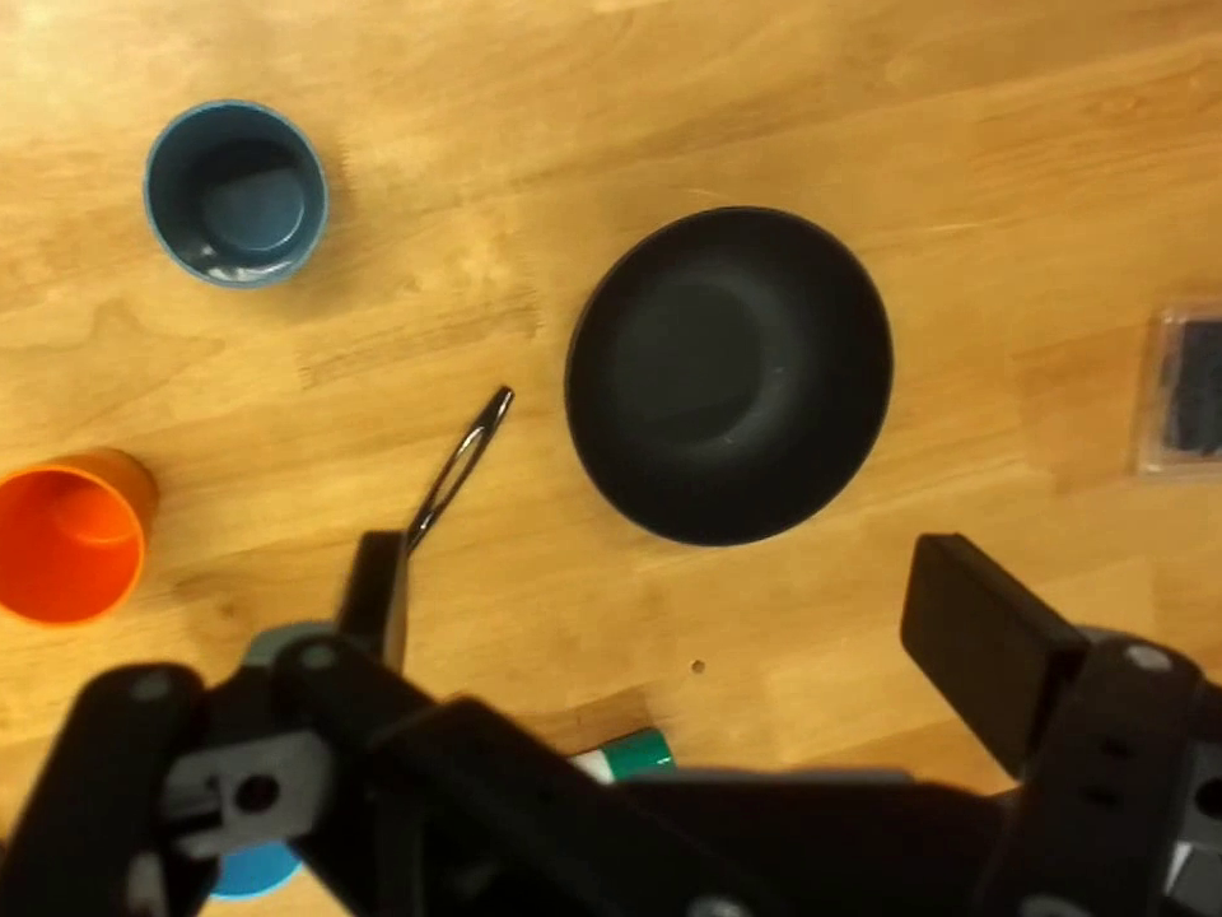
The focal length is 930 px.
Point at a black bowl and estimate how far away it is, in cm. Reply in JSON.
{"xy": [732, 352], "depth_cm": 52.2}
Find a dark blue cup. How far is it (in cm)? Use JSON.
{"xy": [234, 189], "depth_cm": 47.1}
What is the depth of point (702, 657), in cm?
57.6
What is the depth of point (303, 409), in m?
0.508
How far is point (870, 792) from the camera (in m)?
0.094
